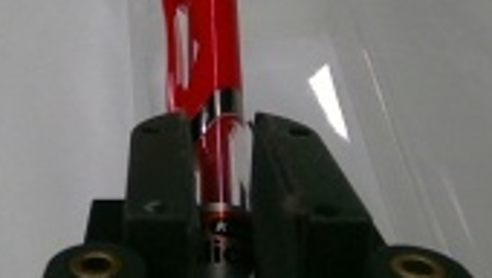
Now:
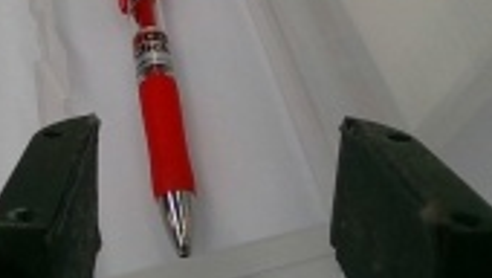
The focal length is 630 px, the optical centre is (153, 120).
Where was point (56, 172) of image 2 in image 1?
on the gripper
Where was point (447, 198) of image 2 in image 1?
on the gripper
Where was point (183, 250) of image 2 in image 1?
out of view
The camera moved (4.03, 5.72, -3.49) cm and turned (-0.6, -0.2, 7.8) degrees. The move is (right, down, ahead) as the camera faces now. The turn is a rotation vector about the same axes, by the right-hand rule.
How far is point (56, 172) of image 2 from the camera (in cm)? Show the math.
Same point in image 1: it moves with the camera, so can't triangulate
Depth by eye ≈ 8.7 cm
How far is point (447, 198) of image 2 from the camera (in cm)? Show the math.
Same point in image 1: it moves with the camera, so can't triangulate
Depth by eye ≈ 7.5 cm
